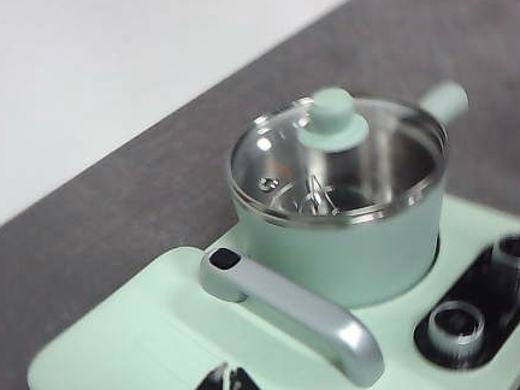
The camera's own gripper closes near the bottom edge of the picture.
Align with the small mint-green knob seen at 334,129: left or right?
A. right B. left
A

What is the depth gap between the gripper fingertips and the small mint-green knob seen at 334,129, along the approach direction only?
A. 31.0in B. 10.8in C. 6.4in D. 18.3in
B

